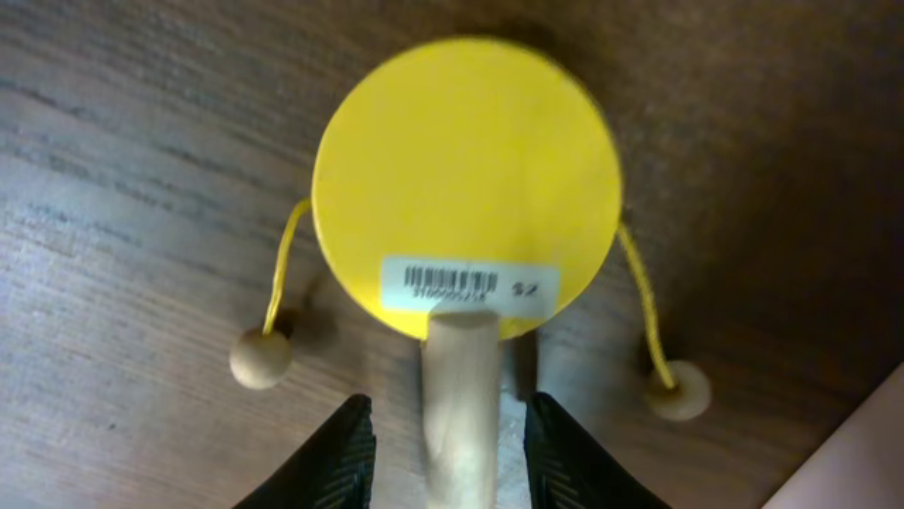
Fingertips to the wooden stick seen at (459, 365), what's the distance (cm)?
roughly 2.3 centimetres

